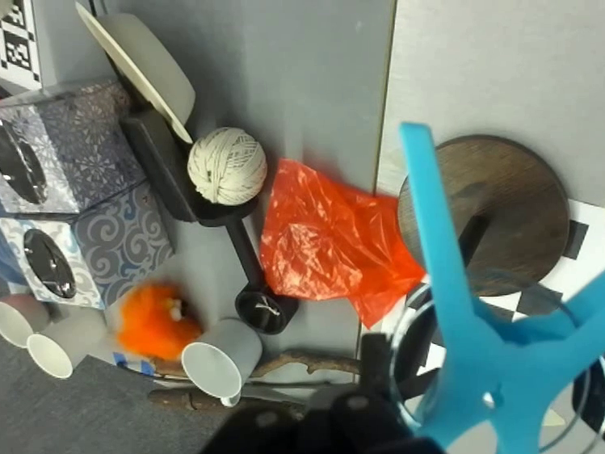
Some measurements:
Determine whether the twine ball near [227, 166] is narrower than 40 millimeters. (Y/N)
N
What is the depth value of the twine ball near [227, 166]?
605 millimeters
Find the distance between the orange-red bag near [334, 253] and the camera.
660 millimeters
